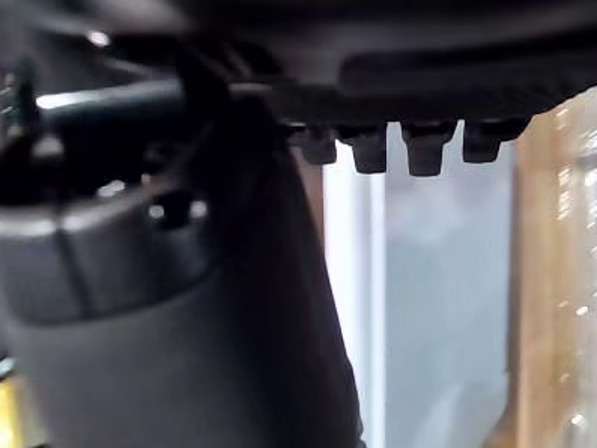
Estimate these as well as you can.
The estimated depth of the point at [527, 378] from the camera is 0.59 metres.
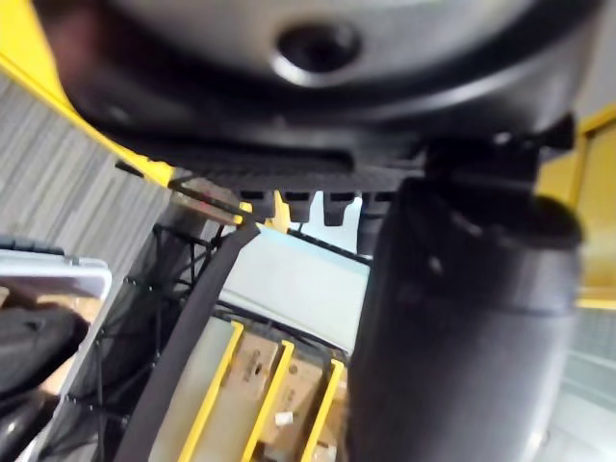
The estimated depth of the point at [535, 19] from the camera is 0.04 metres.
